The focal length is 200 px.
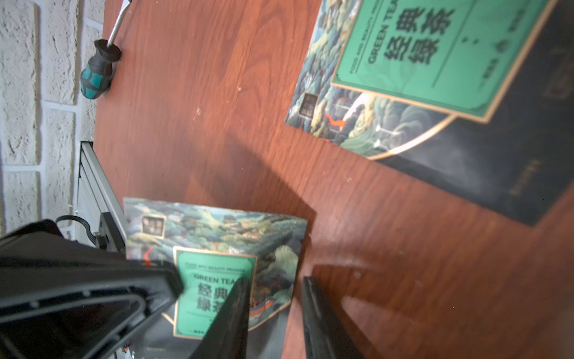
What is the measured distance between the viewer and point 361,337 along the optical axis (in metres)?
0.083

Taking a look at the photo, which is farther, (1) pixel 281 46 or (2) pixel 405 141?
(1) pixel 281 46

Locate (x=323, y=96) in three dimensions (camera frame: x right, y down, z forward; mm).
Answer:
(20, -32, 88)

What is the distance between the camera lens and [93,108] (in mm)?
402

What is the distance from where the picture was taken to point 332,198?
88 mm

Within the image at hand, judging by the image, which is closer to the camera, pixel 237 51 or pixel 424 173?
pixel 424 173

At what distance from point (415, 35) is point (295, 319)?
4.76 inches

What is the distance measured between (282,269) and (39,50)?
505 millimetres

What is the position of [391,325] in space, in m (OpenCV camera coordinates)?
(0.043, 0.052, 0.076)

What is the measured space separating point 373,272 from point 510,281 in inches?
1.45

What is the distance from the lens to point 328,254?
0.090m

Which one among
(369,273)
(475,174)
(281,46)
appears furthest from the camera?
(281,46)

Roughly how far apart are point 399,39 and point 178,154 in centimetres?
16.1

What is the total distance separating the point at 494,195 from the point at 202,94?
0.157 meters

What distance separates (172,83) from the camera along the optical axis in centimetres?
17.2

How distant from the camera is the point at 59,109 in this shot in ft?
1.224

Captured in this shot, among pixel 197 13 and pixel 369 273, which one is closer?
pixel 369 273

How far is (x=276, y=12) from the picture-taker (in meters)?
0.103

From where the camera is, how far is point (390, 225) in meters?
0.074

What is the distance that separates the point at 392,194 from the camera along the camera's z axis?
0.074 m

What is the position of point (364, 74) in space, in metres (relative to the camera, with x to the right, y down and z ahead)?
(0.033, -0.036, 0.077)

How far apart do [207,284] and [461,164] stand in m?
0.105

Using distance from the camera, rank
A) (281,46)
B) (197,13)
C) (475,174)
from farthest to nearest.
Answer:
(197,13) → (281,46) → (475,174)
